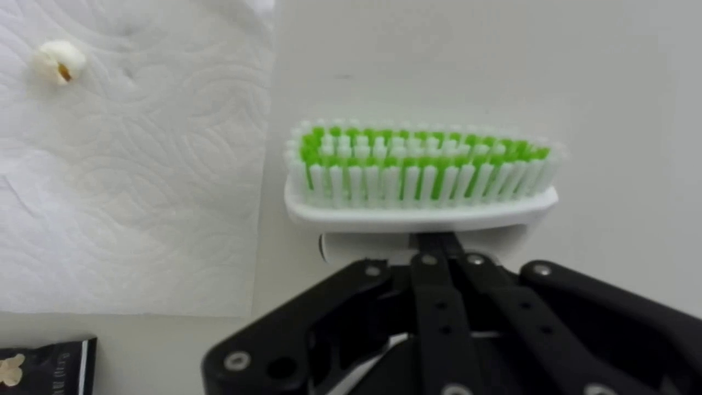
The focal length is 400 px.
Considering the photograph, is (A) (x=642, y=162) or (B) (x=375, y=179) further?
(A) (x=642, y=162)

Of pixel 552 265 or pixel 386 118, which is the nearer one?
pixel 552 265

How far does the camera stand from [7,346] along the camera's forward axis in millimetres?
248

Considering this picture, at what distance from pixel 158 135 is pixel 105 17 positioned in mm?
47

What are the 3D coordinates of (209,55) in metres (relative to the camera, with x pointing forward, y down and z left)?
(0.156, -0.056, 0.056)

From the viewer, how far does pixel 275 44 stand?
0.154m

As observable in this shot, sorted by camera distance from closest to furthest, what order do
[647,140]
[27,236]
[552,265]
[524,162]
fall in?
[552,265]
[524,162]
[647,140]
[27,236]

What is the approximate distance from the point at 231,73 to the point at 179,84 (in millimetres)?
22

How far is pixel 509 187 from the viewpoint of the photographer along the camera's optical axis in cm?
15.2

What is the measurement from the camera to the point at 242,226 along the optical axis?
19.7 cm

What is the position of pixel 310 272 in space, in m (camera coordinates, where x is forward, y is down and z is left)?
(0.211, 0.038, 0.023)

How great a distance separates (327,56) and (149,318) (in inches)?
7.12

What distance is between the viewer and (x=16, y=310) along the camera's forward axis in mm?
214

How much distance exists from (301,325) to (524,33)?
13.0cm

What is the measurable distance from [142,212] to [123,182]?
1.7 centimetres

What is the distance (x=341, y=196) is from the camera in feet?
0.495

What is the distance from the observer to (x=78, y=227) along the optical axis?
0.636 ft

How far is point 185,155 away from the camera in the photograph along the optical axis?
0.178 metres

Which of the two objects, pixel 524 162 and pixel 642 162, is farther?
pixel 642 162

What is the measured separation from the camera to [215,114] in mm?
168

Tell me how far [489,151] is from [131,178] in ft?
0.510

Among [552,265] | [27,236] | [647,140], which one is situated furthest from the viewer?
[27,236]

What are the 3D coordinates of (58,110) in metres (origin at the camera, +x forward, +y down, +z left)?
(0.167, -0.037, 0.122)
